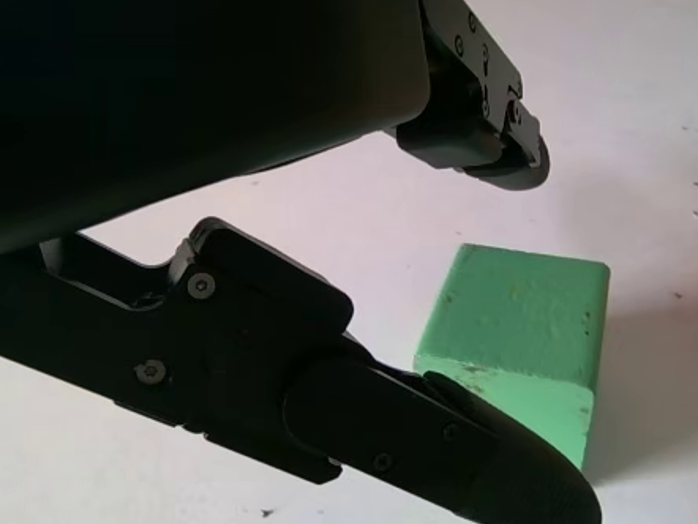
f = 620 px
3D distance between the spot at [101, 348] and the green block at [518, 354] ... 4.2 inches
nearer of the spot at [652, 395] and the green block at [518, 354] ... the green block at [518, 354]
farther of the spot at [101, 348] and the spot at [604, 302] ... the spot at [604, 302]
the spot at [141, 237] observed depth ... 11.8 inches
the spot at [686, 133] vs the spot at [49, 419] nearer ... the spot at [49, 419]
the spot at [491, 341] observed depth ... 6.3 inches
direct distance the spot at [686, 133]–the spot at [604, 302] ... 7.5 inches
